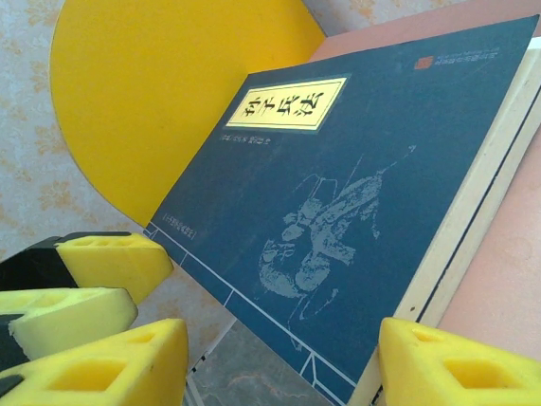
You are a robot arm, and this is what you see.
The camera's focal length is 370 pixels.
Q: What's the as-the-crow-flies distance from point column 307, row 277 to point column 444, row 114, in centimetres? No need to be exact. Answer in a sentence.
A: The actual distance between point column 307, row 277 and point column 444, row 114 is close to 7 centimetres.
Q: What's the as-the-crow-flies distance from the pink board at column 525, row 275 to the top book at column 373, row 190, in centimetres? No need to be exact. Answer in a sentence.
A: The actual distance between the pink board at column 525, row 275 and the top book at column 373, row 190 is close to 5 centimetres.
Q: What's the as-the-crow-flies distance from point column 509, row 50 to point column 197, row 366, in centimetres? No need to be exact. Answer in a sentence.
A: The actual distance between point column 509, row 50 and point column 197, row 366 is close to 79 centimetres.
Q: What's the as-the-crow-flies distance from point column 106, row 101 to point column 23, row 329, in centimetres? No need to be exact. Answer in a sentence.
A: The actual distance between point column 106, row 101 and point column 23, row 329 is close to 13 centimetres.
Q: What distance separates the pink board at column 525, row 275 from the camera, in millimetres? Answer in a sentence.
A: From where the picture was taken, the pink board at column 525, row 275 is about 98 millimetres away.
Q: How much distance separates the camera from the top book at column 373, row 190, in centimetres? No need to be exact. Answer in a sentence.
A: From the viewpoint of this photo, the top book at column 373, row 190 is 13 centimetres away.
